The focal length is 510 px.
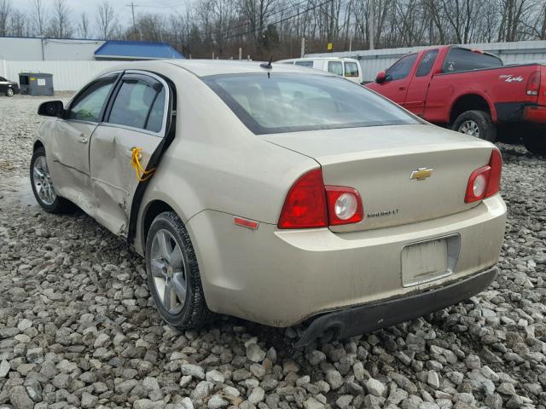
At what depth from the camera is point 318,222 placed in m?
2.16

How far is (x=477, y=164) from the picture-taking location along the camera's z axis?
2.59m

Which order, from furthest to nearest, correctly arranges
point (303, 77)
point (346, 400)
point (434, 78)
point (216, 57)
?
1. point (216, 57)
2. point (434, 78)
3. point (303, 77)
4. point (346, 400)

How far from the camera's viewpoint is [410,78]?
895 centimetres

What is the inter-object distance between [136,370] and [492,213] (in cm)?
198

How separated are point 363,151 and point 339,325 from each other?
77 cm

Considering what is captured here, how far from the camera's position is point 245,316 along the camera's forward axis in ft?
7.75

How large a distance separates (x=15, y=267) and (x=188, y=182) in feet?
6.45

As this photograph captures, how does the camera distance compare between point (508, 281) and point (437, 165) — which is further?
point (508, 281)

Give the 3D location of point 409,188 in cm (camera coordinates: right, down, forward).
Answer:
(62, -7, 231)

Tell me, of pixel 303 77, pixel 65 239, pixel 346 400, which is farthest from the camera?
pixel 65 239

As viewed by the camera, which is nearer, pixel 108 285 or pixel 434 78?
pixel 108 285

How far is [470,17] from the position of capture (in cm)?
4150

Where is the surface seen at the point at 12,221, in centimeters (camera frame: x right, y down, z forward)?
(-248, 17, 482)

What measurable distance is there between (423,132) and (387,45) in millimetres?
49920

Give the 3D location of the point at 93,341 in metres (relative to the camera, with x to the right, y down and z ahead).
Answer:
(-0.98, 0.75, 2.76)

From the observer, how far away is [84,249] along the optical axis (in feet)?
13.4

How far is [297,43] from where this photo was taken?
54750mm

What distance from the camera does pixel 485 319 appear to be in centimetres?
303

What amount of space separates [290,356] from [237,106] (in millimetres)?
1346

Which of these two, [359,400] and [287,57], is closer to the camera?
[359,400]

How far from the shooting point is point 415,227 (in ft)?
7.72

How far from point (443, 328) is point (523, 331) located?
0.44m
